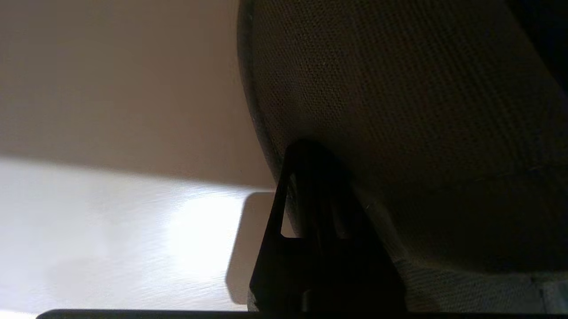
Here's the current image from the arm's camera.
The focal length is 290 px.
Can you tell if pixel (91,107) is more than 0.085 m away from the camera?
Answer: Yes.
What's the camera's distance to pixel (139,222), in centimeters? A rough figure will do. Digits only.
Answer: 14
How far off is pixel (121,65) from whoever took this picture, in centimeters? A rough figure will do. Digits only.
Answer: 12
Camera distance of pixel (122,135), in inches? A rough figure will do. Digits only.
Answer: 5
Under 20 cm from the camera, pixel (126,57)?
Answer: Yes.
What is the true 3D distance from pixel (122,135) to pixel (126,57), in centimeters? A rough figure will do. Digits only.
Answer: 3
